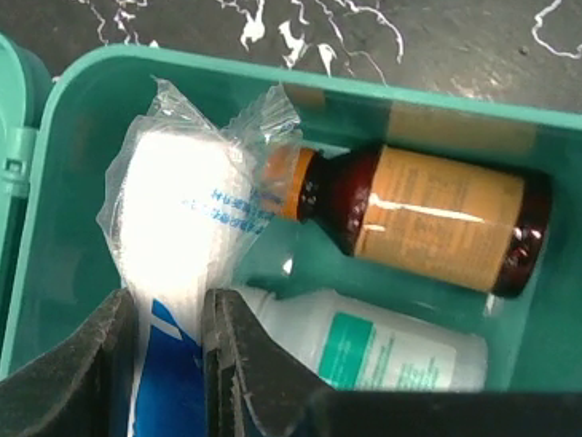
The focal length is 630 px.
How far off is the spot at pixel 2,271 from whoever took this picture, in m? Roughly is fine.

Estimated at 0.17 meters.

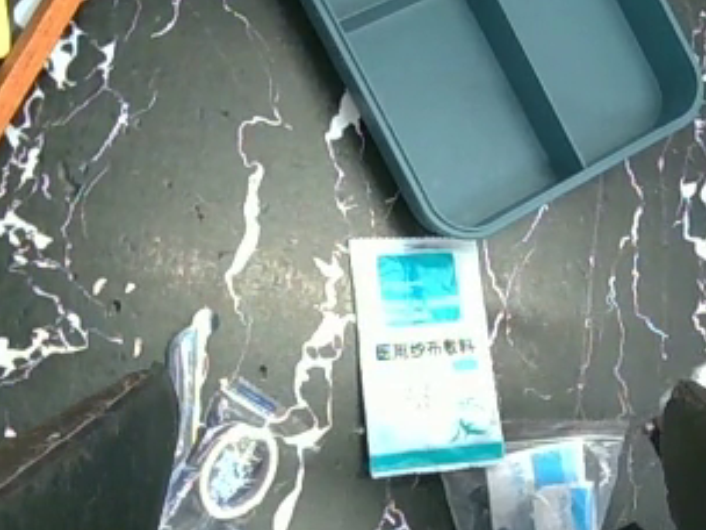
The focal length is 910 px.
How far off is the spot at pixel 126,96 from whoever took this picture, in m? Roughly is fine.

Estimated at 0.38 meters.

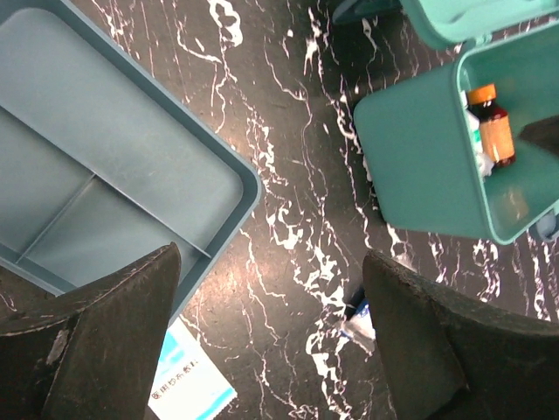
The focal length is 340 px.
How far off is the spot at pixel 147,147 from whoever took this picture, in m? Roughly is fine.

Estimated at 0.27 meters.

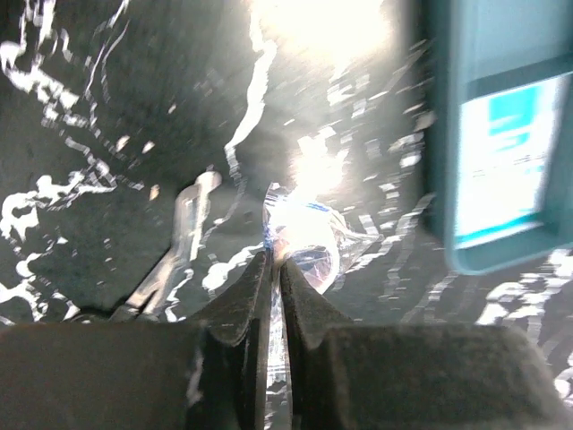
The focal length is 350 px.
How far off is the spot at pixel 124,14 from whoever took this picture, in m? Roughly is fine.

Estimated at 0.14 meters.

